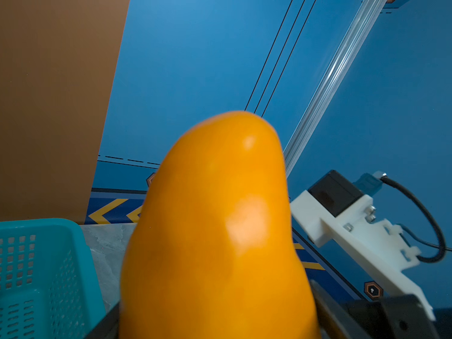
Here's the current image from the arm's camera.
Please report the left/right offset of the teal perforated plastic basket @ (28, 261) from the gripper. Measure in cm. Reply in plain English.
The arm's lateral step to align the jaws with the teal perforated plastic basket @ (28, 261) is 29.0 centimetres to the left.
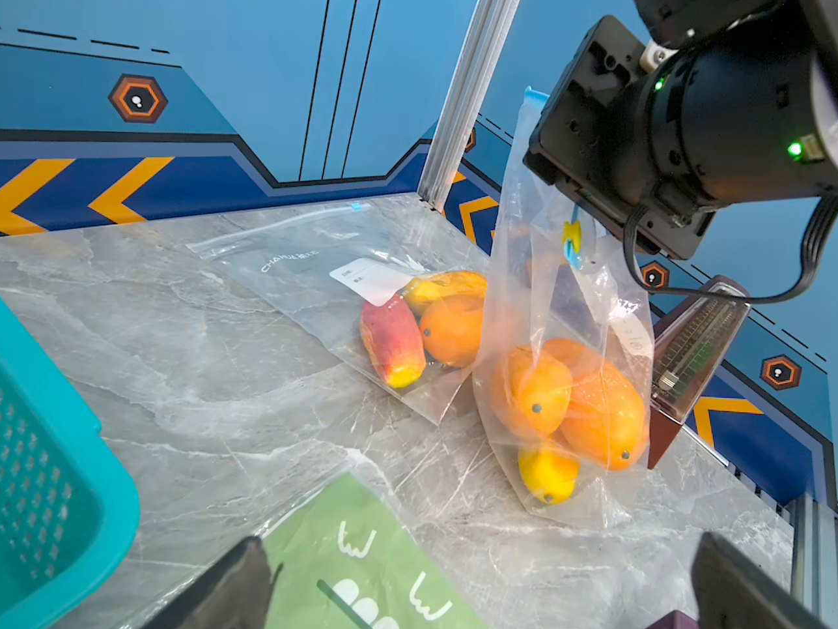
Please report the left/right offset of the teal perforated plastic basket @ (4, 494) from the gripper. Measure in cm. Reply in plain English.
The arm's lateral step to align the jaws with the teal perforated plastic basket @ (4, 494) is 24.5 centimetres to the left.
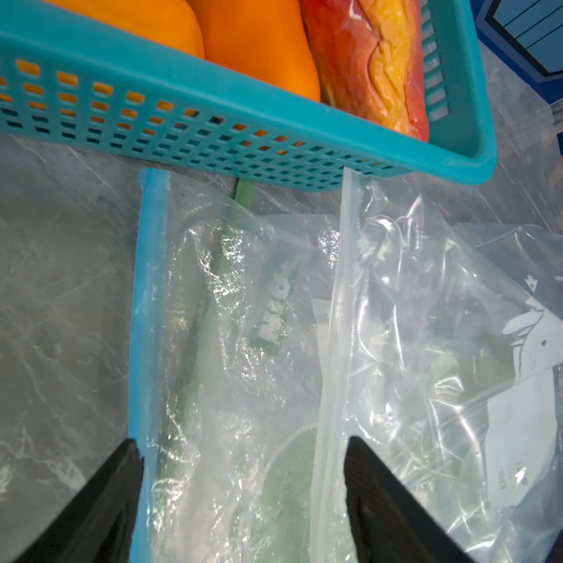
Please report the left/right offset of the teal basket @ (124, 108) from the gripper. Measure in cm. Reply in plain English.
The arm's lateral step to align the jaws with the teal basket @ (124, 108) is 4.7 centimetres to the left.
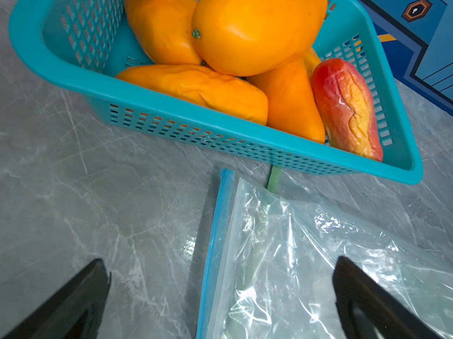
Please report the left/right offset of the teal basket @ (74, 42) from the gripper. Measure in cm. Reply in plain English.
The arm's lateral step to align the jaws with the teal basket @ (74, 42) is 10.5 centimetres to the left.
